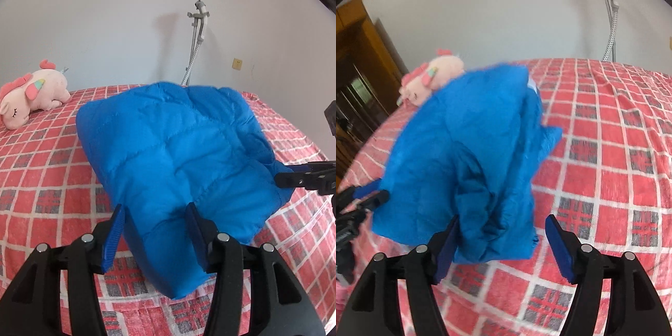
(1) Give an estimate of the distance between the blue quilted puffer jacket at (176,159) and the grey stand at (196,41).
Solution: The straight-line distance between the blue quilted puffer jacket at (176,159) and the grey stand at (196,41) is 95.5 cm.
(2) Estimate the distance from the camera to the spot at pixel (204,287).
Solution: The spot at pixel (204,287) is at a depth of 12.8 cm.
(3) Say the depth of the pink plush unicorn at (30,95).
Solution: The range from the camera to the pink plush unicorn at (30,95) is 29.0 cm.
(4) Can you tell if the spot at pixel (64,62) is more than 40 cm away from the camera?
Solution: Yep.
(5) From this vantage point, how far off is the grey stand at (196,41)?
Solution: In this image, the depth of the grey stand at (196,41) is roughly 71.6 cm.
